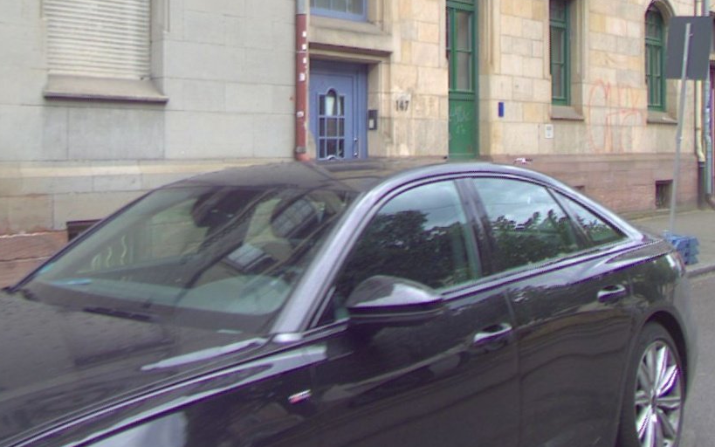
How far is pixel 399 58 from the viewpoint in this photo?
35.6 ft

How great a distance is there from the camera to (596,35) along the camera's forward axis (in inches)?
600

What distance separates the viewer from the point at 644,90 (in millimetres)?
16494

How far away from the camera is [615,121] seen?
15580mm

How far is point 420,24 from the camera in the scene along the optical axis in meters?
11.1

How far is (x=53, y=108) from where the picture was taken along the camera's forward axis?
7.02 metres

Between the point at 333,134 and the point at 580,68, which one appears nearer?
the point at 333,134

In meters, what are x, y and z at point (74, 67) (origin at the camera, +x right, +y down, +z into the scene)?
(-2.52, -1.32, 7.39)

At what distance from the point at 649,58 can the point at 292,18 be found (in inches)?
413

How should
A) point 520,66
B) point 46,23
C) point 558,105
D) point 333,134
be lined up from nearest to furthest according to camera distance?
point 46,23 < point 333,134 < point 520,66 < point 558,105

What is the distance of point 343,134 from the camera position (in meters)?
10.5

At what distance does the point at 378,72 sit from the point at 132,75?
3757 mm

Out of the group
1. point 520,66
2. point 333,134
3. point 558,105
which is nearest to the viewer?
point 333,134

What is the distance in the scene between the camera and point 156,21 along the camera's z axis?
793cm

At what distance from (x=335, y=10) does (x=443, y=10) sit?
10.6ft

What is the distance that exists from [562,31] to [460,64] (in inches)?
111

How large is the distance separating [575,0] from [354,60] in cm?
561

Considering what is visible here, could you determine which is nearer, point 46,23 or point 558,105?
point 46,23

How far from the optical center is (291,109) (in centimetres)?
933

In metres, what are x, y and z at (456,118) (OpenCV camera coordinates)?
(1.31, -1.40, 12.32)

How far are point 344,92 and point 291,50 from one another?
136 cm

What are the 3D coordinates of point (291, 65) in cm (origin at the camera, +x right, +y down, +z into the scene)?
(-72, -163, 930)

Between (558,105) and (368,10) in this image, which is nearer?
(368,10)
